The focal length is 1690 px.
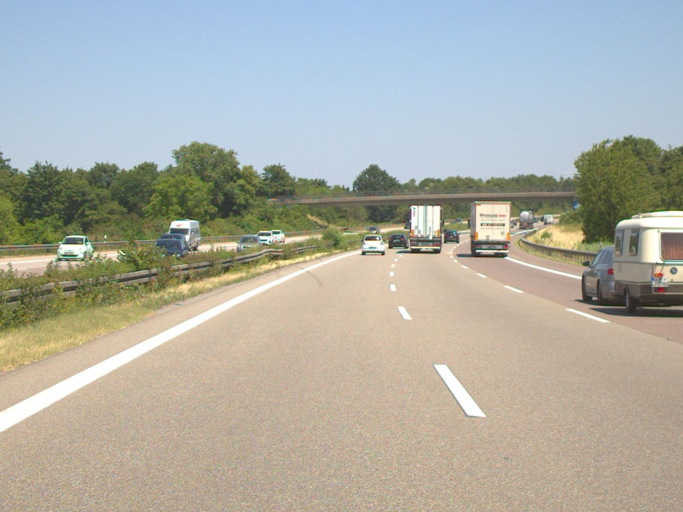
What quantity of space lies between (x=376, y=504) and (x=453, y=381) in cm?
848

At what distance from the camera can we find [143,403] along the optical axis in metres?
15.4

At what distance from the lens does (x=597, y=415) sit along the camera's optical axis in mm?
14864

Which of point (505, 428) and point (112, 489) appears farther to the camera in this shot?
point (505, 428)

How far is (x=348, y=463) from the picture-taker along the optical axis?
11.5 metres

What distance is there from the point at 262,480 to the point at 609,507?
227 centimetres

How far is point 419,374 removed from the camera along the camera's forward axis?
62.9ft

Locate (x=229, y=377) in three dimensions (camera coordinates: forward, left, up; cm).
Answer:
(1835, 121, -131)

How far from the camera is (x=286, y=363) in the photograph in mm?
20372

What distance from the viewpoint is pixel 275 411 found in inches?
585

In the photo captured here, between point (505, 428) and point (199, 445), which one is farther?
point (505, 428)

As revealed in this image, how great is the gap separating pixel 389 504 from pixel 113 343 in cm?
1485

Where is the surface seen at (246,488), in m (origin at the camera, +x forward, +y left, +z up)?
(10.28, 0.58, -1.40)

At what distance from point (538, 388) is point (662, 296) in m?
16.8

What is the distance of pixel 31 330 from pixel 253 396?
9.01 meters

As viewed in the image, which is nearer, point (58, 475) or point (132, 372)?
point (58, 475)

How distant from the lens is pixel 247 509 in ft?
31.1

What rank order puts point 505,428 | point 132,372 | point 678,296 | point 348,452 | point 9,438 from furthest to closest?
point 678,296
point 132,372
point 505,428
point 9,438
point 348,452

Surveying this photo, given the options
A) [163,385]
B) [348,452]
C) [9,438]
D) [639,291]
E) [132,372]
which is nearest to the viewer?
[348,452]

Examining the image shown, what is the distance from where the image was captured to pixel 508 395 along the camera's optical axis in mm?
16611

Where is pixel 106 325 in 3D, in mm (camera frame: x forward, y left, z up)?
(27235, 3777, -1112)

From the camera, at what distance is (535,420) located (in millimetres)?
14389

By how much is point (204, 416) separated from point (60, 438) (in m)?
1.94
